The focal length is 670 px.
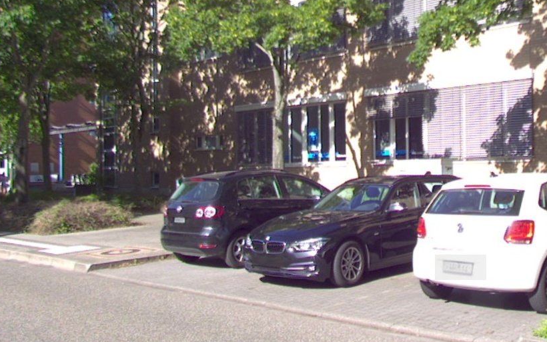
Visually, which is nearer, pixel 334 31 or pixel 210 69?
pixel 334 31

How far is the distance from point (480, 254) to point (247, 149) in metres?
23.0

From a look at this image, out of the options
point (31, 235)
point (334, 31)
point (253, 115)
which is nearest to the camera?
point (334, 31)

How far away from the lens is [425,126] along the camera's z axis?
2151 centimetres

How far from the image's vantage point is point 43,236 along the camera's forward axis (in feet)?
59.2

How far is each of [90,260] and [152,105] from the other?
1547 cm

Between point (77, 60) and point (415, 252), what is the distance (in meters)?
23.2

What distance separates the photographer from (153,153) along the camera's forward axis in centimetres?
3338

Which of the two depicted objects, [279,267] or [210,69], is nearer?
[279,267]

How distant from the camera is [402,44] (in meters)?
22.3

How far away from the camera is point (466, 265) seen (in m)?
6.99

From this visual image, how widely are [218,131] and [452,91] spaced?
41.0ft

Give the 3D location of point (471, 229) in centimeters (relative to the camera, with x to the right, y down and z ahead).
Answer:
(210, 60, 685)

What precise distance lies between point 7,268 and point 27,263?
357 mm

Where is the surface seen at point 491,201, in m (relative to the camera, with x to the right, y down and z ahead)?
(2.29, 0.32, 6.76)

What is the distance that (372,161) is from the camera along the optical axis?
2339 centimetres

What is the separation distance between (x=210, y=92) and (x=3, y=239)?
14510 millimetres

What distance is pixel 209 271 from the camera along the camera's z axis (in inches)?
442

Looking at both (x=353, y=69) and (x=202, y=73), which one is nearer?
(x=353, y=69)

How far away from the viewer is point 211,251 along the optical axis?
35.6ft

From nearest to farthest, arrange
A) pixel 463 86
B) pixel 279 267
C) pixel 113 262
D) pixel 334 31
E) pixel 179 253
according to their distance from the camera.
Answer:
pixel 279 267
pixel 179 253
pixel 113 262
pixel 334 31
pixel 463 86

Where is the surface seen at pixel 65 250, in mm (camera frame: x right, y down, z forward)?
(-4239, 1591, 14582)

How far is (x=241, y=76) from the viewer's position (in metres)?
29.0
